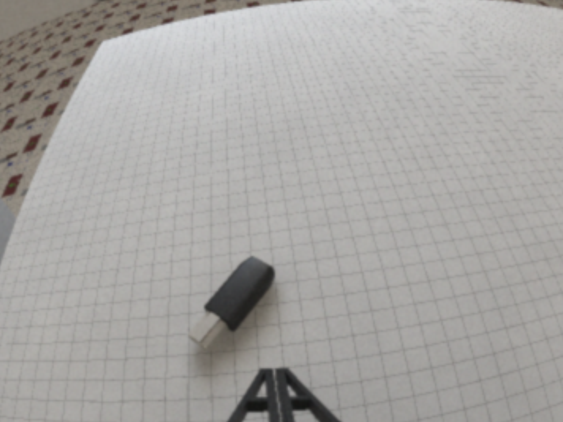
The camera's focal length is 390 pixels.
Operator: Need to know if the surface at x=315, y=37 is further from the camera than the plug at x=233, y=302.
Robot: Yes.
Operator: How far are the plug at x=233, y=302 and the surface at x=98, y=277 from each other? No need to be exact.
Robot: 9 cm.
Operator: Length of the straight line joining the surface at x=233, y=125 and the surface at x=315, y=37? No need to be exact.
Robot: 16 cm.
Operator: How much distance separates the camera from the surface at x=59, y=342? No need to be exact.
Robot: 18 cm.
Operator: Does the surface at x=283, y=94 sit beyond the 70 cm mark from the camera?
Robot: No.
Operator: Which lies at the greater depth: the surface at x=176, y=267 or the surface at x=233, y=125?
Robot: The surface at x=233, y=125.
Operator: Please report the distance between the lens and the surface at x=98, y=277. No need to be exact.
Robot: 20 cm.
